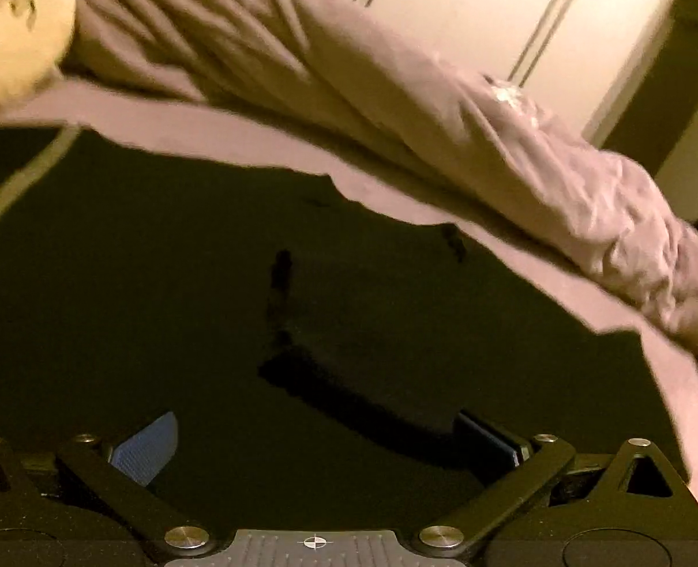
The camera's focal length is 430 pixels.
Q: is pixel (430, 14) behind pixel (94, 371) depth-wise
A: Yes
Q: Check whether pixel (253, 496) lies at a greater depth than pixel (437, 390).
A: No
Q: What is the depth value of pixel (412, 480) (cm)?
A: 21.3
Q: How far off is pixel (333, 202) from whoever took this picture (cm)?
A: 38.5
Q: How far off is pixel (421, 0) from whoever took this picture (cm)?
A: 169.5
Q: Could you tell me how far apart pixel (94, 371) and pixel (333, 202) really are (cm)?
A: 26.2
